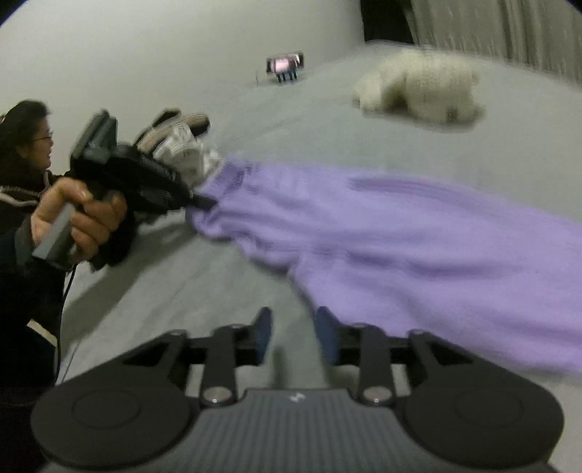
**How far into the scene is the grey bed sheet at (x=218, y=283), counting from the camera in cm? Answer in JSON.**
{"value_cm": 25.0}

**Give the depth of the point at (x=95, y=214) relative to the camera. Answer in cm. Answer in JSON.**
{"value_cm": 23.3}

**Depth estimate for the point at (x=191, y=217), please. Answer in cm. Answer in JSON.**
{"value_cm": 31.9}

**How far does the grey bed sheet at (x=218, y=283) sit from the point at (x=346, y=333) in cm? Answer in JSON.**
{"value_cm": 18.0}

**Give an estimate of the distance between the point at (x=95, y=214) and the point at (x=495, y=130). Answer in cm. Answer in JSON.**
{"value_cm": 57.9}

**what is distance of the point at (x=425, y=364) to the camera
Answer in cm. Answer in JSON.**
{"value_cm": 6.4}

